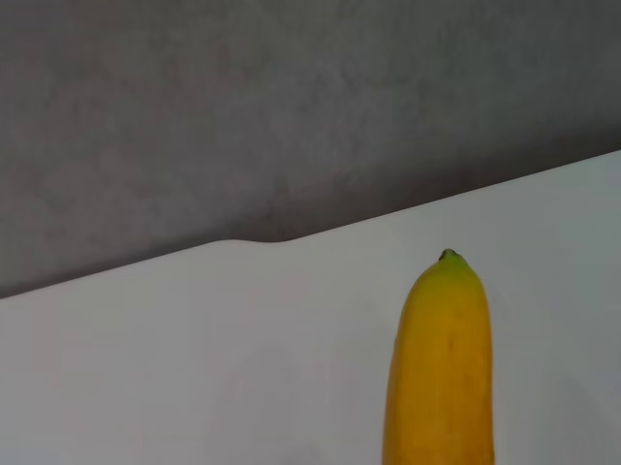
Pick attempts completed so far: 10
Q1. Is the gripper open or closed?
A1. Can't tell, no gripper in view

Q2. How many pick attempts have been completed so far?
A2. 10 pick attempts have been completed so far.

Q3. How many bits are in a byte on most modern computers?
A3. Eight bits

Q4. Please report the distance between the lens and the spot located at column 292, row 116. A rough figure will do.
A4. 0.43m

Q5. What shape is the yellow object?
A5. It is long and rounded, narrowing to a blunt tip at the top.

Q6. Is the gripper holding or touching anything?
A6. No gripper can be seen in the photo, so there's no way to tell.

